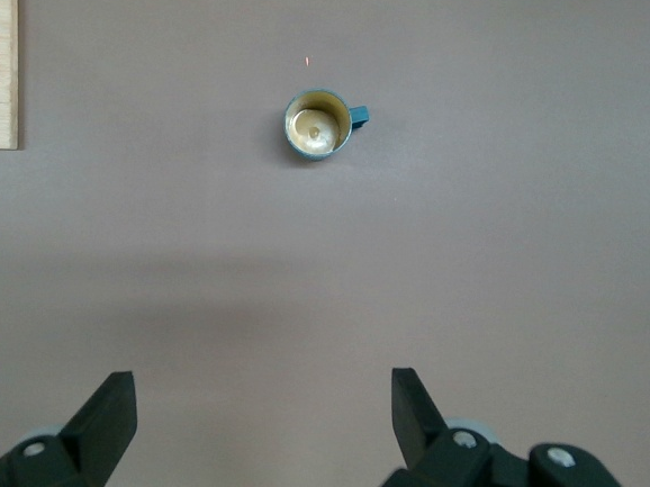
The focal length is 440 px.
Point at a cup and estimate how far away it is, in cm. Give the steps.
Position in the image: (321, 122)
Opposite edges: (294, 147), (341, 98)
Apparent span = √((341 − 294)² + (147 − 98)²) = 68 px
True span ≈ 9.1 cm
Distance = focal length × true span ÷ apparent span = 440 × 9.1 ÷ 68 = 58.9 cm
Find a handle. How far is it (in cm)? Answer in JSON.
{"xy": [359, 115], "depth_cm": 56.6}
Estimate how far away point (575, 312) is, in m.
0.620
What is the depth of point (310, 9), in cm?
60.7
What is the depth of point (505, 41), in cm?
60.3
